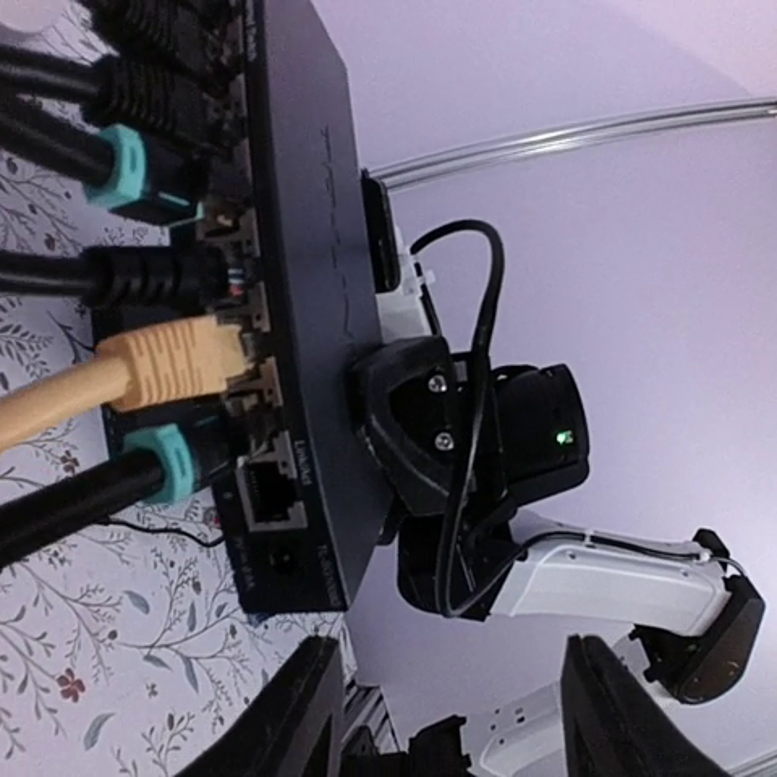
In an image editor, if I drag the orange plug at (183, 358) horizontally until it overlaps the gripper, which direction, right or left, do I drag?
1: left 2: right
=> 2
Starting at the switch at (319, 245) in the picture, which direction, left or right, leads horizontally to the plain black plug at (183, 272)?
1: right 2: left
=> 2
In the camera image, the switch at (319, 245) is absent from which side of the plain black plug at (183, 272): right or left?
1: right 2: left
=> 2
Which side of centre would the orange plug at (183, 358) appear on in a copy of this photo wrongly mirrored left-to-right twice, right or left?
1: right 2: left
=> 2
